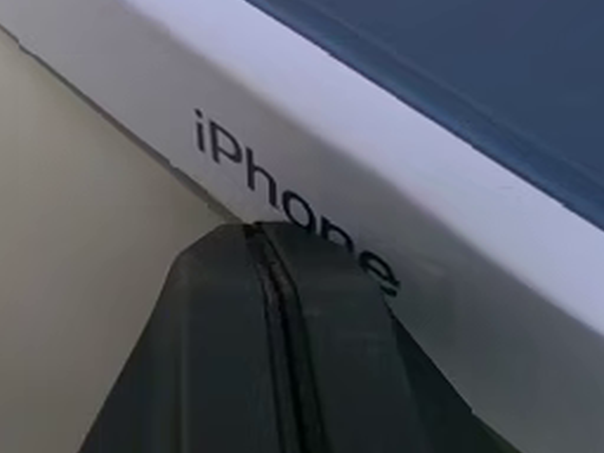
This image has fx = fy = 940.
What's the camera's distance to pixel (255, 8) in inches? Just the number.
4

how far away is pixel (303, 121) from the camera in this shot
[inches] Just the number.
3

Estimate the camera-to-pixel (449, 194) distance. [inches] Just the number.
3

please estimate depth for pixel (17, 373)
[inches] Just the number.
4

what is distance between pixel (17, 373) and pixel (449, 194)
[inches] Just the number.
2

